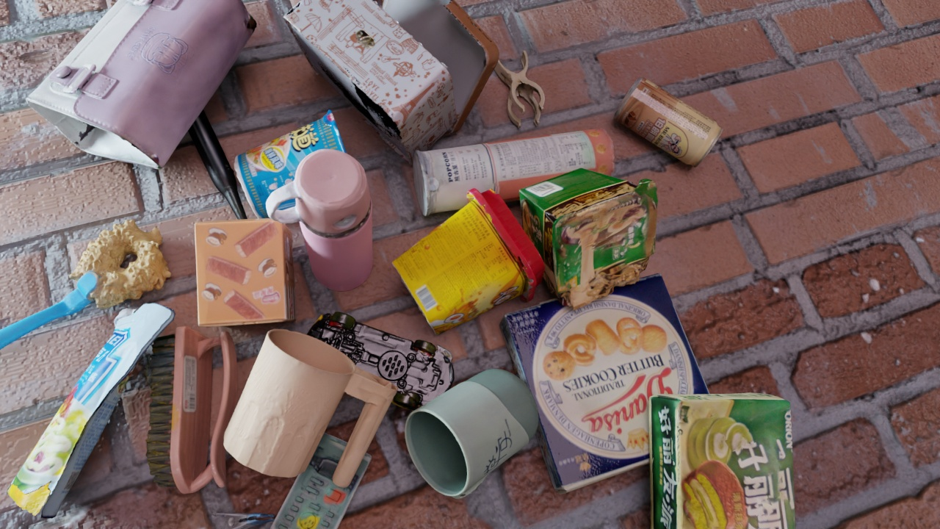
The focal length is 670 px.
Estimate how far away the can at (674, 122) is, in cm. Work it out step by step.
Edges: (624, 96), (711, 149)
Actual span parallel to the image plane: about 12.1 cm
Span in the image = sqrt((711 - 624)^2 + (149 - 96)^2) = 102 px
Depth = focal length * actual span / span in the image = 670 * 12.1 / 102 = 79.5 cm
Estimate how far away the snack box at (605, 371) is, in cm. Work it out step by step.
Edges: (555, 299), (613, 475)
Actual span parallel to the image plane: about 18.9 cm
Span in the image = sqrt((613 - 555)^2 + (475 - 299)^2) = 185 px
Depth = focal length * actual span / span in the image = 670 * 18.9 / 185 = 68.4 cm
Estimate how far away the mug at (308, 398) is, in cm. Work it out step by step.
Edges: (328, 344), (271, 476)
Actual span parallel to the image plane: about 12.8 cm
Span in the image = sqrt((328 - 271)^2 + (476 - 344)^2) = 144 px
Depth = focal length * actual span / span in the image = 670 * 12.8 / 144 = 59.6 cm
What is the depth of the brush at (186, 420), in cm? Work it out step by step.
Edges: (190, 328), (185, 494)
Actual span parallel to the image plane: about 15.2 cm
Span in the image = sqrt((190 - 185)^2 + (494 - 328)^2) = 166 px
Depth = focal length * actual span / span in the image = 670 * 15.2 / 166 = 61.3 cm
